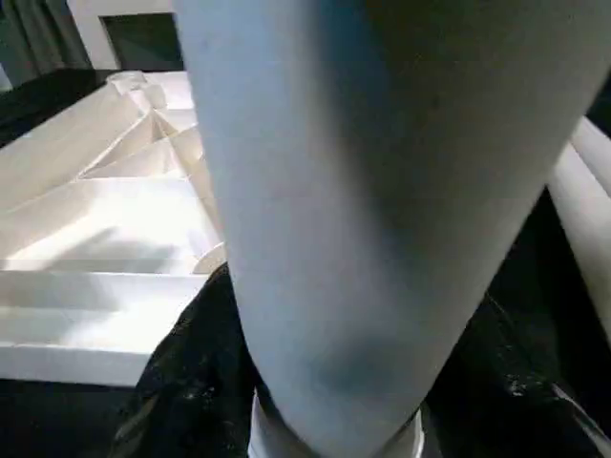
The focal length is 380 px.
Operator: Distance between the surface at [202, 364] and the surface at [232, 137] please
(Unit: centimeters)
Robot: 4.2
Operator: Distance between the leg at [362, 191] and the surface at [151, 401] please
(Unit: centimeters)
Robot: 4.8
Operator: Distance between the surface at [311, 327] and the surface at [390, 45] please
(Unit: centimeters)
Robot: 4.2
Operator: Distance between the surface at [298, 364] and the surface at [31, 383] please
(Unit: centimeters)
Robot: 23.9
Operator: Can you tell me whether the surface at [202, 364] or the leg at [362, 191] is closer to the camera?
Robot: leg at [362, 191]
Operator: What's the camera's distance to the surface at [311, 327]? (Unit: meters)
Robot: 0.061
